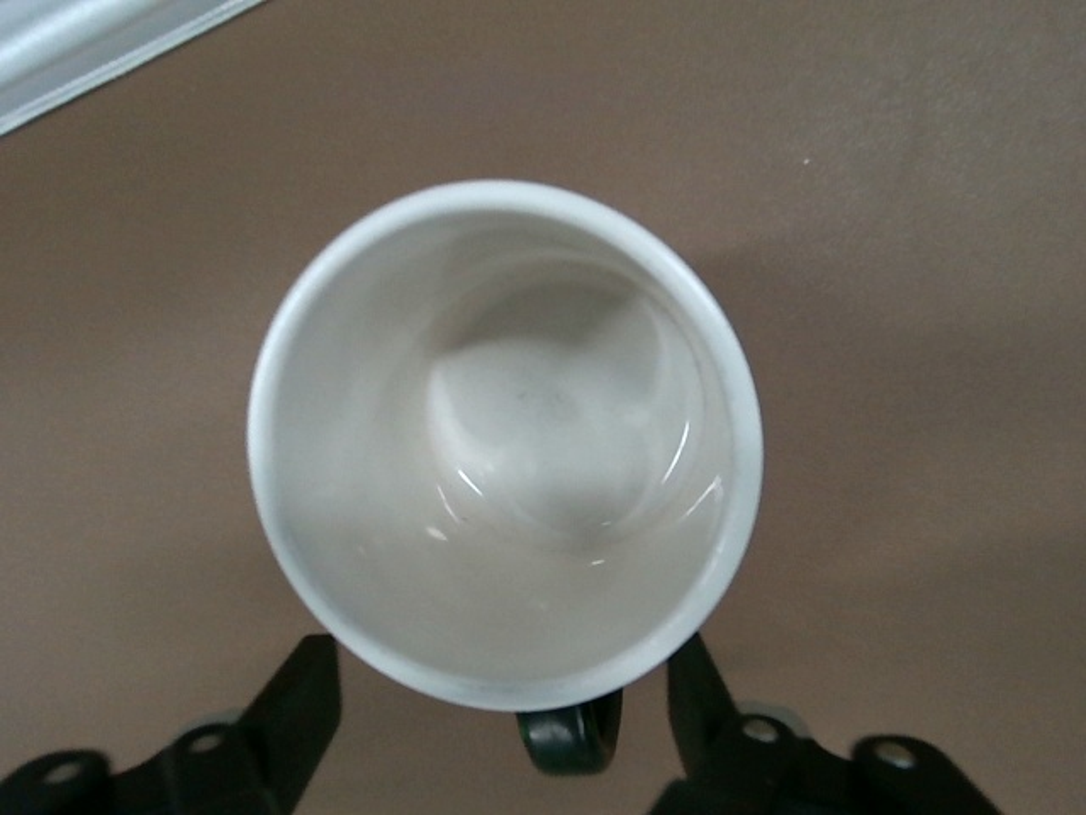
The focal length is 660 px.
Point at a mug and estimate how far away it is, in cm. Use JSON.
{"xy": [511, 442], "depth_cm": 20.1}
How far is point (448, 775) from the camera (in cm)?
22.1
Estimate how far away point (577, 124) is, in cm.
19.4
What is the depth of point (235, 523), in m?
0.23
